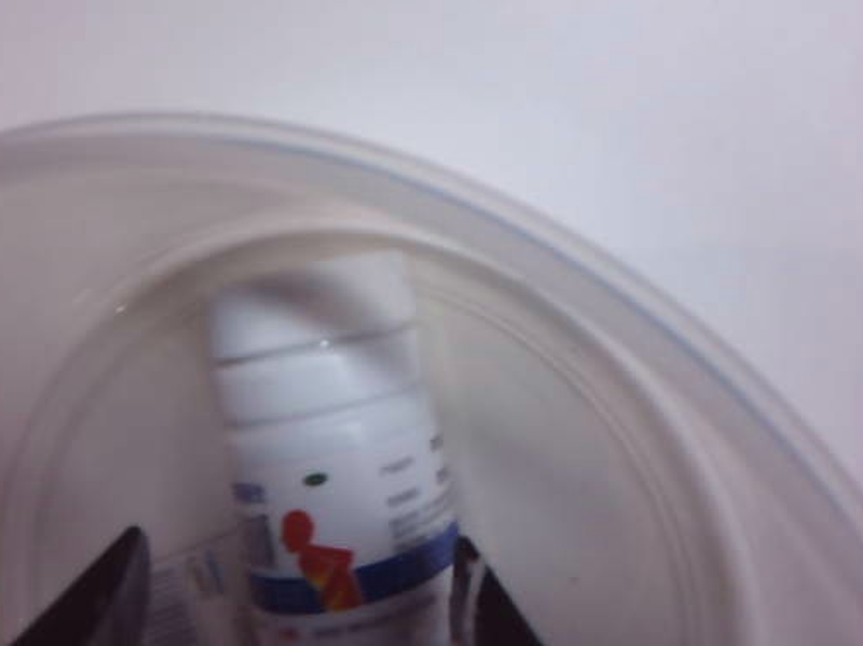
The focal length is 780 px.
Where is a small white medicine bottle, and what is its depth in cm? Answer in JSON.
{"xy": [324, 457], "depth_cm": 10.1}
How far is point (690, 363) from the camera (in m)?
0.127
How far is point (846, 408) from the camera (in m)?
0.122
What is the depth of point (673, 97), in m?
0.129
